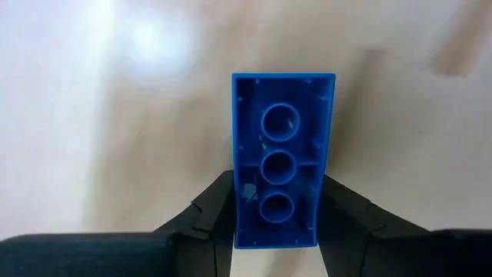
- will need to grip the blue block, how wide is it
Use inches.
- Just about 1.2 in.
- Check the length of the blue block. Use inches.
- Estimated 2.4 in.
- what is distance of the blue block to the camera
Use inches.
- The camera is 3.2 in from the blue block.
